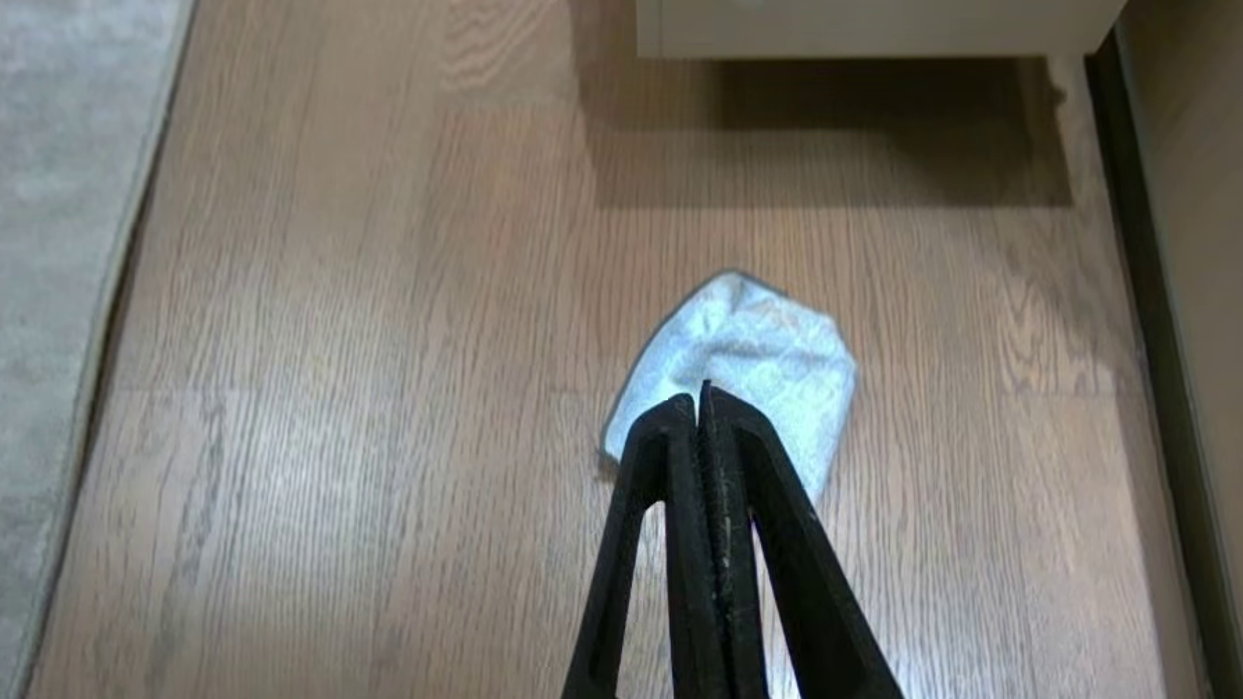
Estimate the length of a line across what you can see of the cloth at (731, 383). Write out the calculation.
Physical size ≈ 17.4 cm
Edges: (641, 354), (845, 420)
Size in the image = sqrt((845 - 641)^2 + (420 - 354)^2) = 214 px
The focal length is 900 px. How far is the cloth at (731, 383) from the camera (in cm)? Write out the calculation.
Distance from the camera = focal length * physical size / size in the image = 900 * 17.4 / 214 = 73.2 cm
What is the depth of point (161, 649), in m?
0.698
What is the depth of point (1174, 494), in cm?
70.4
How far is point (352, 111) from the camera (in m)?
0.873
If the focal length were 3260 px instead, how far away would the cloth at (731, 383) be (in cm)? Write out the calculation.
Distance from the camera = focal length * physical size / size in the image = 3260 * 17.4 / 214 = 265.1 cm
